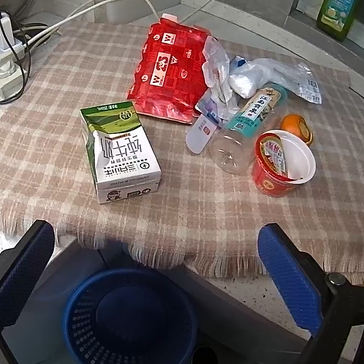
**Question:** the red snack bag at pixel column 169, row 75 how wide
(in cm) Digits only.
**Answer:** 9.7

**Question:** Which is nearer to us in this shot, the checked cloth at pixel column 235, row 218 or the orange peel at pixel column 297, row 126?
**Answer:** checked cloth

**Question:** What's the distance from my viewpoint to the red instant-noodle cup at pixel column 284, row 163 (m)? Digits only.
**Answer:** 0.281

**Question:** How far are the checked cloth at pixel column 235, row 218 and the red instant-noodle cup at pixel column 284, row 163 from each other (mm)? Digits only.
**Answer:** 99

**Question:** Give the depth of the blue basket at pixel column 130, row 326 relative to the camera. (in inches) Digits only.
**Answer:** 22.5

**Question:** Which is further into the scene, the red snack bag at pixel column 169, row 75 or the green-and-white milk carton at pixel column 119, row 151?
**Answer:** red snack bag

